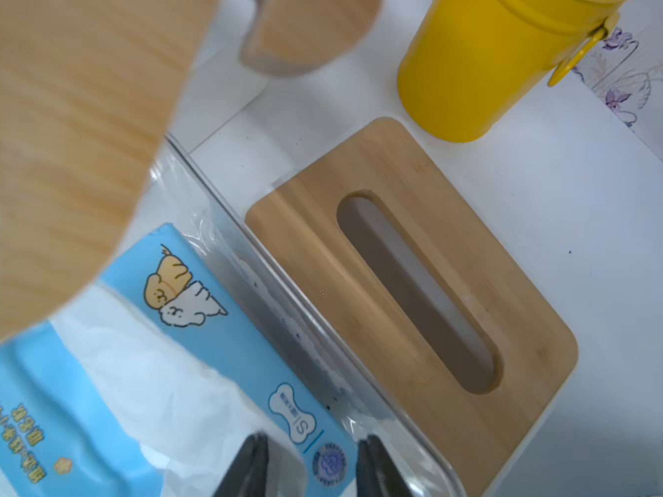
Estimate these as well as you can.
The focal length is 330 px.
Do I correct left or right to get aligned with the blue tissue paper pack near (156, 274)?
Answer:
left
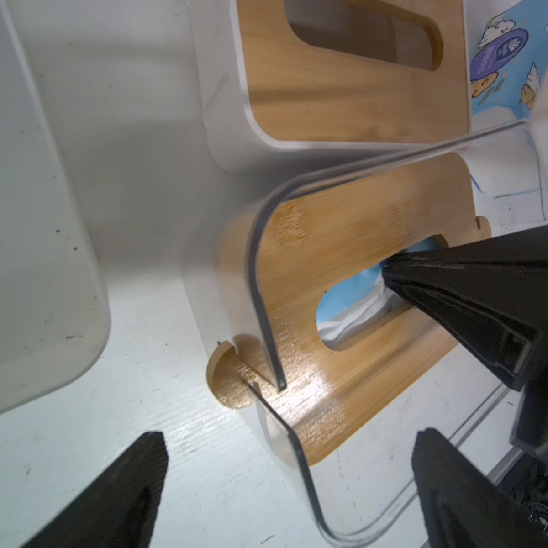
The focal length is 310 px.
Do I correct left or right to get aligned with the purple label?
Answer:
right
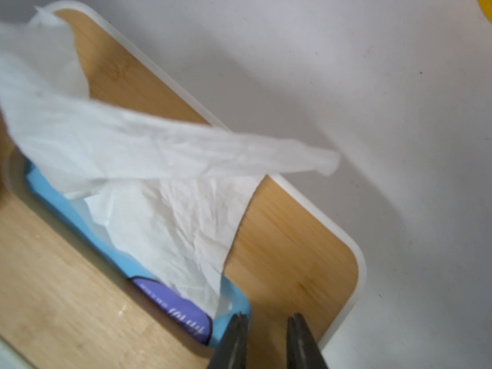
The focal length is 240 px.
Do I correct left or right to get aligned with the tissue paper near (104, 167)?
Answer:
left
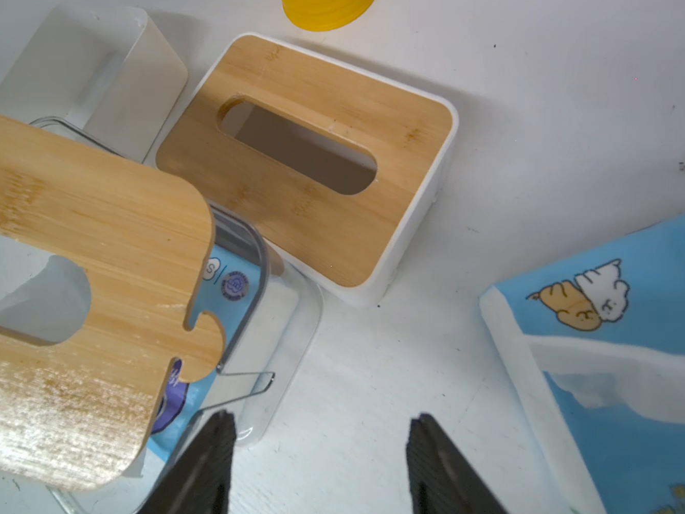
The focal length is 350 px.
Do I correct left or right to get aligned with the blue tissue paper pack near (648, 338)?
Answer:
right
